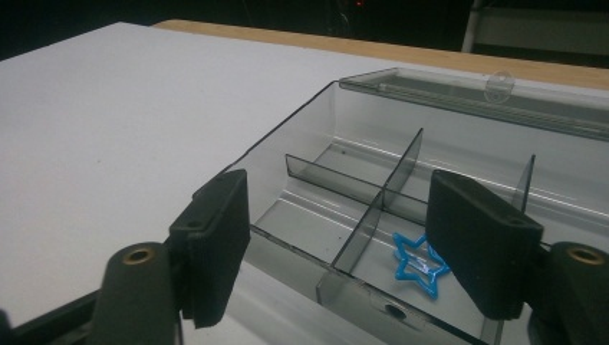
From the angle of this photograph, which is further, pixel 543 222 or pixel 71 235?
pixel 71 235

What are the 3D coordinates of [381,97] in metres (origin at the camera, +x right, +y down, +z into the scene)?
(0.048, -0.047, 0.195)

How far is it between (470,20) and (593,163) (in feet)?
5.172

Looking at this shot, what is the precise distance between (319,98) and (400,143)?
0.060 metres

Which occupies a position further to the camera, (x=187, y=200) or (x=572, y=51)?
(x=572, y=51)

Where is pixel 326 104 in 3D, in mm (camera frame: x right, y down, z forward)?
(15, -44, 203)

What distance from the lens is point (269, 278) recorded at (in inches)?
5.90

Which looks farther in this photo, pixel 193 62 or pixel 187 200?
pixel 193 62

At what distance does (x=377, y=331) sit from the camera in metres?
0.115

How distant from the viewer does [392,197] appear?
15.4 centimetres

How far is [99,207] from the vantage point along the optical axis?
0.198 metres

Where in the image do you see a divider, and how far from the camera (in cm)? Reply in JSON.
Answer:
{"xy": [377, 209], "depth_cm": 15.1}

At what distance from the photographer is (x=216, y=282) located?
6.7cm

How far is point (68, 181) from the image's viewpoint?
222mm

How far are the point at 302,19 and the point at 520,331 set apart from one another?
180.3cm

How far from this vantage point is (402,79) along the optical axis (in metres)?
0.278

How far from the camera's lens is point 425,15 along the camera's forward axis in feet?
5.360

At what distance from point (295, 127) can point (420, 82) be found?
0.500 feet
